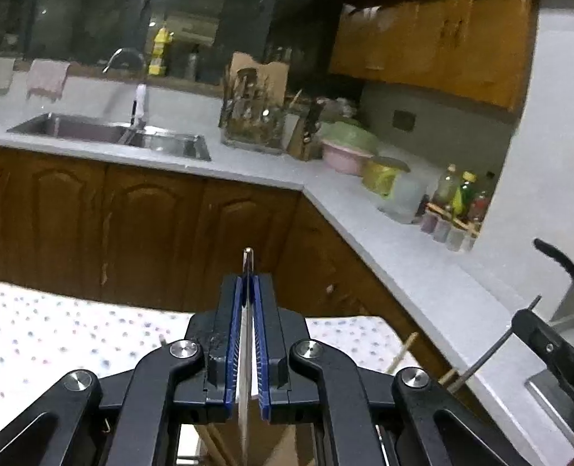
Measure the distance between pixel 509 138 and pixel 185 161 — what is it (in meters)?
1.158

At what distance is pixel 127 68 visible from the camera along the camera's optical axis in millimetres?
1355

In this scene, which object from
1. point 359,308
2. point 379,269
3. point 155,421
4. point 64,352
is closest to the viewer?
point 155,421

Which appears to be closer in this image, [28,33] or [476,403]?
[476,403]

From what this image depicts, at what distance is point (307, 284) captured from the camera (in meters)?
1.154

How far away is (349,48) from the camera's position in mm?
1499

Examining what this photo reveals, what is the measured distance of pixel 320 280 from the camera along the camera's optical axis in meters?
1.070

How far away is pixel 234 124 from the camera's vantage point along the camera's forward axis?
56.94 inches

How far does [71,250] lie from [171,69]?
97.3 cm

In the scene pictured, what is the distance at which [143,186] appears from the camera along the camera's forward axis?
1.098 meters

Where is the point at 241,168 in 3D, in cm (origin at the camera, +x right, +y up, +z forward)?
(-16.4, 23.4, 123.5)

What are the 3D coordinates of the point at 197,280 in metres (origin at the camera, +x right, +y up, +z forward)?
(-0.352, -0.193, 1.337)

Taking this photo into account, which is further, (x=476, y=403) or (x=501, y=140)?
(x=501, y=140)

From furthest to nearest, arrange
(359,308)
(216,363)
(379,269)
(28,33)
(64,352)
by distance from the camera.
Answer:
(28,33)
(359,308)
(379,269)
(64,352)
(216,363)

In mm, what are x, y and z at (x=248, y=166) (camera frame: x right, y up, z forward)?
(-146, 255, 1292)

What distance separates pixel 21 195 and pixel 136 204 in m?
0.449

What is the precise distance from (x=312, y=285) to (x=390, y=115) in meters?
1.037

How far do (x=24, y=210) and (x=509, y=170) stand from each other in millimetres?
1578

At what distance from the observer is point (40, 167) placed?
94.4cm

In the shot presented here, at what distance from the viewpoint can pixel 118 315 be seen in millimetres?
479

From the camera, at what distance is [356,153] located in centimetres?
154.8

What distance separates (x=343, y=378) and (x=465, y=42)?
113.1 cm

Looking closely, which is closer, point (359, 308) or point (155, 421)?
point (155, 421)
